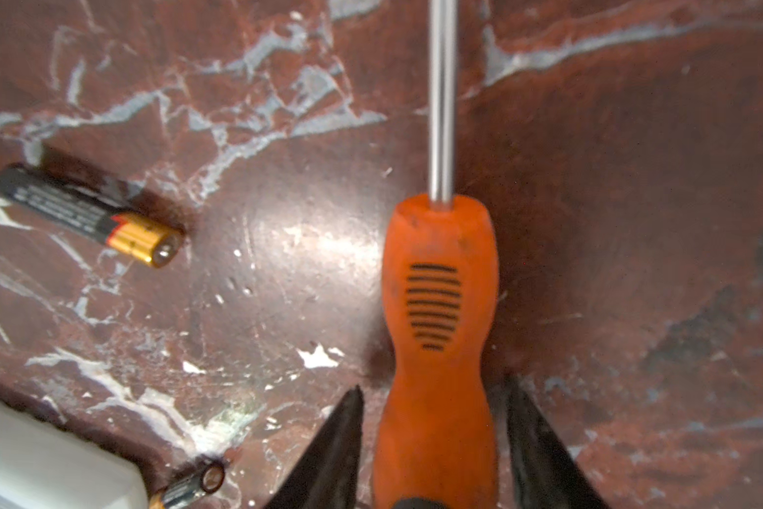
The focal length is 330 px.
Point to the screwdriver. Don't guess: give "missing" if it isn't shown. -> x=439, y=286
